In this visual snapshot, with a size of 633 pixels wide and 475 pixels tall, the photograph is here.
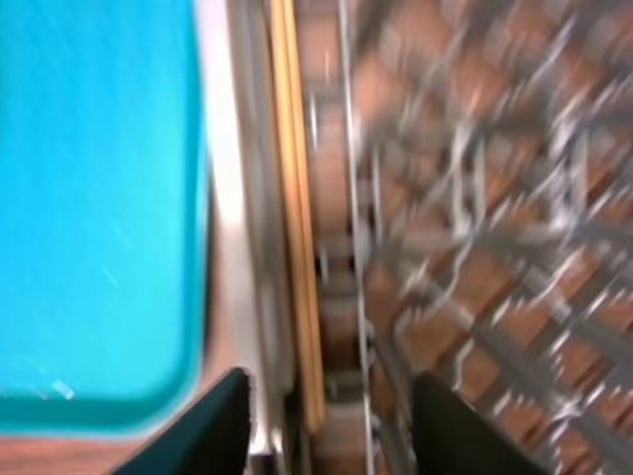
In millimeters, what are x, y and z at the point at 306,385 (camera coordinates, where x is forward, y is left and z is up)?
(212, 5, -73)

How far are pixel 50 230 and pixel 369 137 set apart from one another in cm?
17.3

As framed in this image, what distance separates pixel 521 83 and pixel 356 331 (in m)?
0.15

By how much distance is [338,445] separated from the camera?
0.808ft

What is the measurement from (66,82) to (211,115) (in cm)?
14.0

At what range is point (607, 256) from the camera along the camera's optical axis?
22.0 centimetres

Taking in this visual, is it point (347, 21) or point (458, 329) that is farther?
point (458, 329)

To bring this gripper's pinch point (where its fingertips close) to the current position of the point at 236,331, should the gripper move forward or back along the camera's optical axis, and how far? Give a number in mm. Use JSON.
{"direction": "forward", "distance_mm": 40}

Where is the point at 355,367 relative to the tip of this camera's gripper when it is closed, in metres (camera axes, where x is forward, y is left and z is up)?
(0.137, -0.018, -0.036)

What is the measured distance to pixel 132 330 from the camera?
237 millimetres

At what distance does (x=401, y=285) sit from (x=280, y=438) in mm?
103

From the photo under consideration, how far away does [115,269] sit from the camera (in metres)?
0.23

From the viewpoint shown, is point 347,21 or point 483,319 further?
point 483,319

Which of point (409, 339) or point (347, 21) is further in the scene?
point (409, 339)

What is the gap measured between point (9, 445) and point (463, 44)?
0.33 metres

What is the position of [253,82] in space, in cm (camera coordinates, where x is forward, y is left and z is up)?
(15.7, 2.3, 5.7)

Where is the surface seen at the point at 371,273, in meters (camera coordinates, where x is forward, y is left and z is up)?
(0.228, -0.029, -0.019)

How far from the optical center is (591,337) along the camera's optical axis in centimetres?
22.6

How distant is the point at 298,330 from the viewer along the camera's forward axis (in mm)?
208

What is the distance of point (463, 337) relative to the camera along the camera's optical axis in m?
0.23

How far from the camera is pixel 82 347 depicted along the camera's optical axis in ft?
0.78

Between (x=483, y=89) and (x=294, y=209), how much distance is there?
0.12 m

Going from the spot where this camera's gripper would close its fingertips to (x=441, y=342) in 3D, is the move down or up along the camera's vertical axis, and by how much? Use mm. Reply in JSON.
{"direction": "down", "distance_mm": 24}

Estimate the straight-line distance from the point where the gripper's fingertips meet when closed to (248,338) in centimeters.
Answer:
4.7

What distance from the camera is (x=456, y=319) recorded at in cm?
23.3
